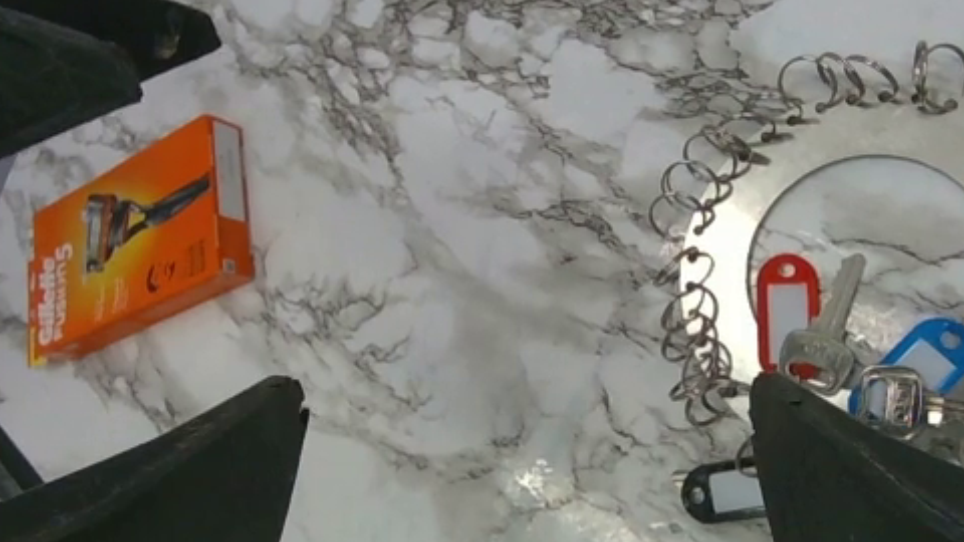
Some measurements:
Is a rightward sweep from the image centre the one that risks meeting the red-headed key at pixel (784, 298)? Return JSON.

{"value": "yes"}

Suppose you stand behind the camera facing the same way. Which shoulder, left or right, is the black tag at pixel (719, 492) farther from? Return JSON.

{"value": "left"}

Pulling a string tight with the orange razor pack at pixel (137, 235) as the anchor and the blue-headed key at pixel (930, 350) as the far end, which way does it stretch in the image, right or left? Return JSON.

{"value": "right"}

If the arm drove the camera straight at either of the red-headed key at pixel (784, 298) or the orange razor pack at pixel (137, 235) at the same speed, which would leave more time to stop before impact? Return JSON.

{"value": "the orange razor pack"}

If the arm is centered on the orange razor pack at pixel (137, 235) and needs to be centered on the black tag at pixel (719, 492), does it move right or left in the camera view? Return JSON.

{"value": "right"}

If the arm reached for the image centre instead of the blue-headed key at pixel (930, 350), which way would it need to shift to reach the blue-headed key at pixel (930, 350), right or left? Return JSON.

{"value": "right"}

